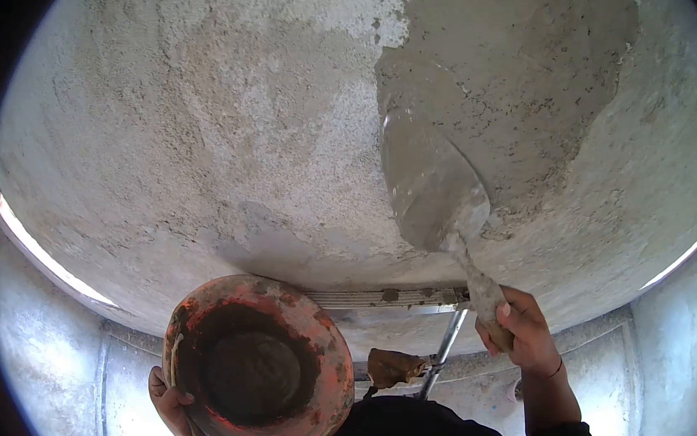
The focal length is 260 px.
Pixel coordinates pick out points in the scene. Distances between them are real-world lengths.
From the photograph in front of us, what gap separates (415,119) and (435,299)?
358 millimetres

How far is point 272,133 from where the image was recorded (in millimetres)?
184

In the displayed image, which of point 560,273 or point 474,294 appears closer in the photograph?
point 474,294

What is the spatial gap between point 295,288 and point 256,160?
274mm

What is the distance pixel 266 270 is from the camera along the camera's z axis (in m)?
0.380

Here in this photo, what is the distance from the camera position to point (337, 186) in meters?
0.234

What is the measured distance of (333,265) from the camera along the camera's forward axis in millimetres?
365

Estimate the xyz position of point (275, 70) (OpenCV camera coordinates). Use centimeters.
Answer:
(-4.9, -9.5, 14.1)

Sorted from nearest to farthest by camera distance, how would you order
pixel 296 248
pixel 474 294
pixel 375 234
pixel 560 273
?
pixel 474 294 → pixel 375 234 → pixel 296 248 → pixel 560 273

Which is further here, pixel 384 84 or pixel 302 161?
pixel 302 161

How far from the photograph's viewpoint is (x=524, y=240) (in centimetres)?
30.5

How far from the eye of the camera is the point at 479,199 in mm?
218

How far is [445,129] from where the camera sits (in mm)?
174

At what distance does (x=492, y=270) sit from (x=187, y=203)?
46.6 centimetres

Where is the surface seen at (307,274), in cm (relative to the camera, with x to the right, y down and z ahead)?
(-6.5, 8.7, 39.0)

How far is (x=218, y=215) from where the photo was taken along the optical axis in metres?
0.273

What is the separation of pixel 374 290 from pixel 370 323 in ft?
0.895

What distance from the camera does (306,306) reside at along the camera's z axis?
1.340ft

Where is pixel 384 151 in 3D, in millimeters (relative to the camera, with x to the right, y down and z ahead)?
(26, -50, 186)

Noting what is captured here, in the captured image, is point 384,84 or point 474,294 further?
point 474,294

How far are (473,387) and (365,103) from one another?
2.276 meters

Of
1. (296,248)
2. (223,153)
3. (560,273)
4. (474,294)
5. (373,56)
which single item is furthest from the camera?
(560,273)

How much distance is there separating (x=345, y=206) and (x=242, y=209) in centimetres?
11.4
